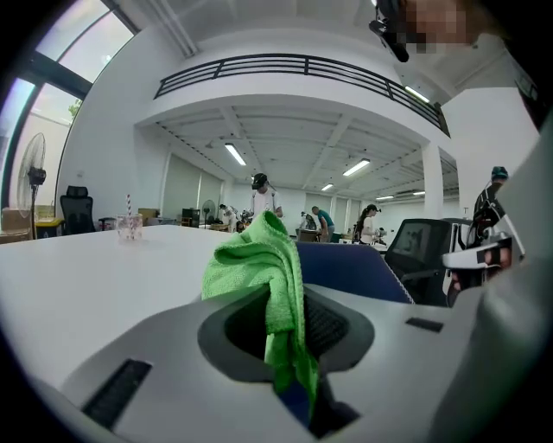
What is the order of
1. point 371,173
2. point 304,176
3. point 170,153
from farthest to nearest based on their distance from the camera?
point 304,176
point 371,173
point 170,153

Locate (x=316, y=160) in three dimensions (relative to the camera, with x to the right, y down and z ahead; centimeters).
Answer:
(112.8, -183.1, 361.9)

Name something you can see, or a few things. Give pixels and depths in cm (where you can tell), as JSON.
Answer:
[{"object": "cloth", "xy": [259, 267]}, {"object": "backrest", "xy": [354, 273], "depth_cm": 21.0}]

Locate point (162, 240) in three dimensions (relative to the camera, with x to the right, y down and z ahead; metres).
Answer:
(-0.423, 0.070, 0.376)

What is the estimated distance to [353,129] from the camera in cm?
197.1

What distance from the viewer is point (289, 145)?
299.1 centimetres

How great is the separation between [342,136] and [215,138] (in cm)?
299.4

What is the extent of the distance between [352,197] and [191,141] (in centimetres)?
617.5

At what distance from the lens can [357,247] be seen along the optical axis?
247mm

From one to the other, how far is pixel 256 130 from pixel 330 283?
3.116m

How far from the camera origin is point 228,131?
2486 millimetres

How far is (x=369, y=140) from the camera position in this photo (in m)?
2.164

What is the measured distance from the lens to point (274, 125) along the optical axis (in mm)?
2268

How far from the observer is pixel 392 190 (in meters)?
4.491

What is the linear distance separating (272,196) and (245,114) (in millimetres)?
1703

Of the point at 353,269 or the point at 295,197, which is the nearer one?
the point at 353,269

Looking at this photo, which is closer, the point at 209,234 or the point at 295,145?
the point at 209,234

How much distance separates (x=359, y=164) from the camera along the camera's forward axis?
273.1 centimetres
